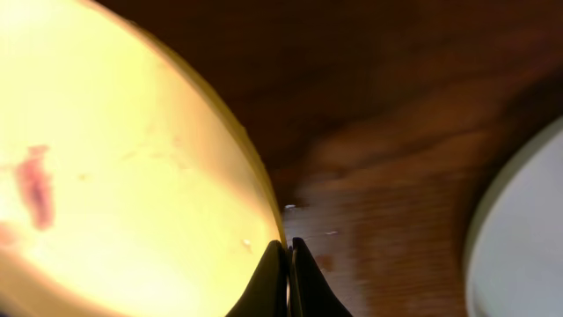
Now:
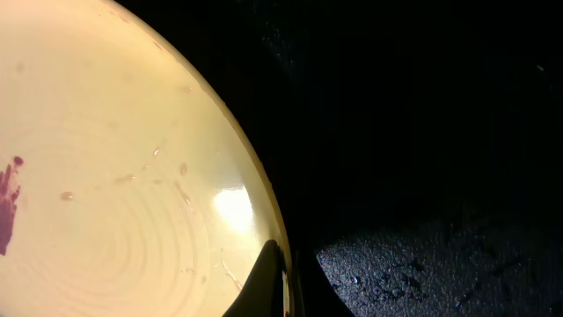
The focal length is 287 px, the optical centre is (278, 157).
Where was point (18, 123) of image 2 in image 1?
out of view
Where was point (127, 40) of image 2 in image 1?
out of view
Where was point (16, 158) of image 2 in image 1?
out of view
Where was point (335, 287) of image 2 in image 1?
on the gripper
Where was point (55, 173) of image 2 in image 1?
out of view
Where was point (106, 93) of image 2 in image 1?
out of view
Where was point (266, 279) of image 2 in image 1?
on the gripper
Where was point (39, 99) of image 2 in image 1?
out of view
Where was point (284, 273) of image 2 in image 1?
on the gripper
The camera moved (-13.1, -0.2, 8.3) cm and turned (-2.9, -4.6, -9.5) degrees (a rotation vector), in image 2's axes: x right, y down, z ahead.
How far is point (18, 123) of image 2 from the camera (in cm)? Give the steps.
Same point in image 1: out of view, so can't triangulate
Depth by eye ≈ 10.4 cm
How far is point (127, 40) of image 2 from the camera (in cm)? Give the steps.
Same point in image 1: out of view, so can't triangulate
Depth by eye ≈ 8.7 cm
